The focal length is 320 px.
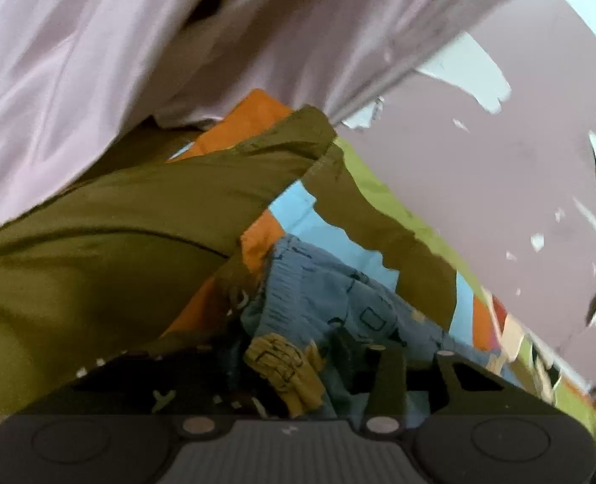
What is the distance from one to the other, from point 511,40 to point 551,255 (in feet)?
1.071

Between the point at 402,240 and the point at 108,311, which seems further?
the point at 402,240

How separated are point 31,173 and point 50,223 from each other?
0.173ft

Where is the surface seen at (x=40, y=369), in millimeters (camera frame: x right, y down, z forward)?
(-107, 51, 88)

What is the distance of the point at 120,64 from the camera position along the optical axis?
0.432ft

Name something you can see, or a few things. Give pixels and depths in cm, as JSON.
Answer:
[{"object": "pants", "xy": [312, 303], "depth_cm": 16.6}, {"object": "pink curtain", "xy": [118, 50], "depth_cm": 12.8}]

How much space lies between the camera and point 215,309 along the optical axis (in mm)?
155

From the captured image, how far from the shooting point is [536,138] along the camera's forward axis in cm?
30.8

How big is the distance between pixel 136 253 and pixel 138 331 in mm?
40

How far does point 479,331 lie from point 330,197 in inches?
8.73

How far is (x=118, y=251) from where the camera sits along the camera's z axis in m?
0.137

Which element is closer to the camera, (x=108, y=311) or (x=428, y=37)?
(x=108, y=311)

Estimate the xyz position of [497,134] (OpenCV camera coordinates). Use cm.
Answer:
(25.7, -14.1, 32.6)

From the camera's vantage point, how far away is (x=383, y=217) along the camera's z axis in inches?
12.48

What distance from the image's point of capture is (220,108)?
323 millimetres

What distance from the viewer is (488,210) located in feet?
1.247

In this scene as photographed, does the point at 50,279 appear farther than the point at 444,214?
No

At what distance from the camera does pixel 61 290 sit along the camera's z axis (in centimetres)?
11.2
